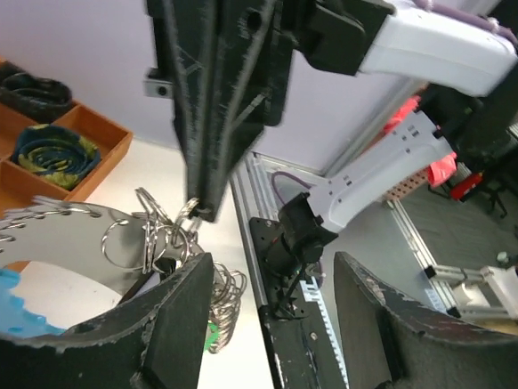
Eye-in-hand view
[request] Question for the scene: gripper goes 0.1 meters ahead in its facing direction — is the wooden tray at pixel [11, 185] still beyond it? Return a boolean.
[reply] true
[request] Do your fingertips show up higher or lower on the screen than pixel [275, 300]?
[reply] higher
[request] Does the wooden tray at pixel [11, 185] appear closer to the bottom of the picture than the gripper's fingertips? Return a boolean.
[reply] false
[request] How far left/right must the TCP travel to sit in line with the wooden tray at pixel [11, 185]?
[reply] left 12.9 inches
